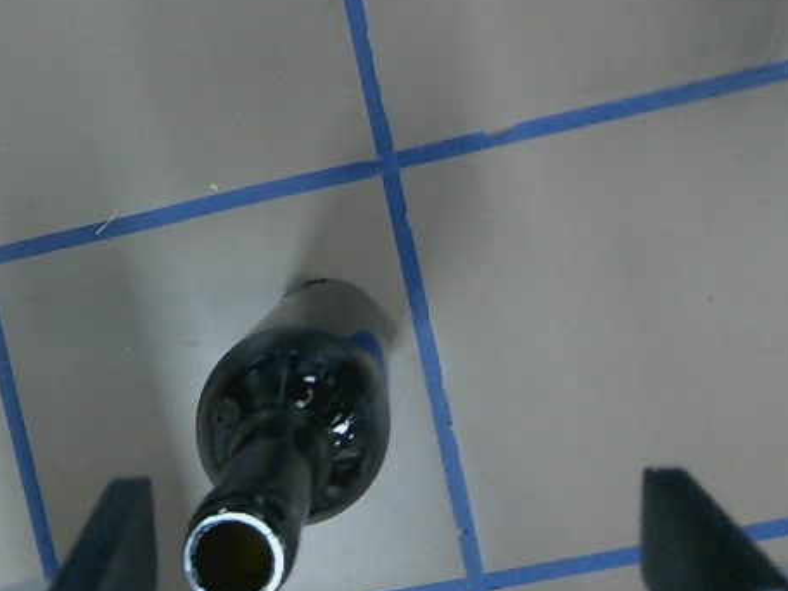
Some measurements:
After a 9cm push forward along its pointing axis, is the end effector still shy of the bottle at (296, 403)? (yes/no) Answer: Yes.
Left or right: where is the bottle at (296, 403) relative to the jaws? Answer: Left.
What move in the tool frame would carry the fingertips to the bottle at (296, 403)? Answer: Left: 2.5cm; down: 2.9cm; forward: 12.8cm.
